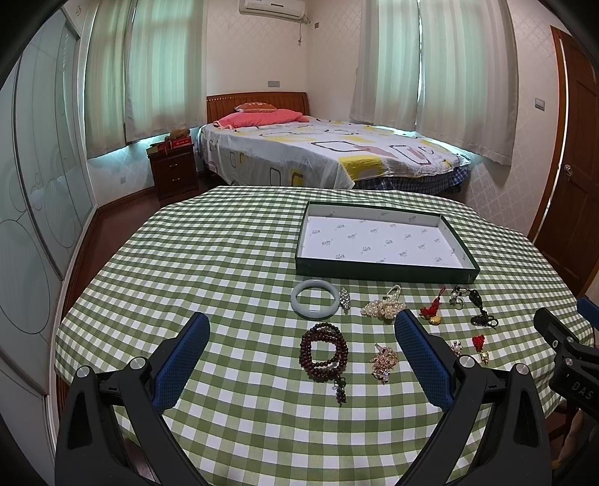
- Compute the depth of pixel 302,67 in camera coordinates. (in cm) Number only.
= 236
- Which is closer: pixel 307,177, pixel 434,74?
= pixel 307,177
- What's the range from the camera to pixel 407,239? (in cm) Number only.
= 45
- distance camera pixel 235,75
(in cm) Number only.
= 199
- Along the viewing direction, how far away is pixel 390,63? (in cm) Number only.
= 146
